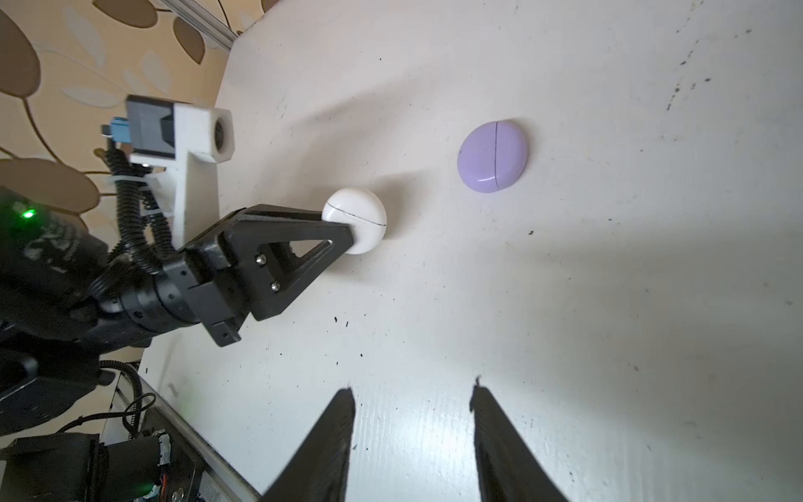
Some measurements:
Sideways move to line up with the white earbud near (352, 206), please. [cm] left 4 centimetres
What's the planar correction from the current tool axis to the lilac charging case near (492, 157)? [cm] right 6 centimetres, then up 5 centimetres
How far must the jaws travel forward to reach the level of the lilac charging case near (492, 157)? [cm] approximately 14 centimetres
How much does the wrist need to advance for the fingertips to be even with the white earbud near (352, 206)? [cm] approximately 14 centimetres
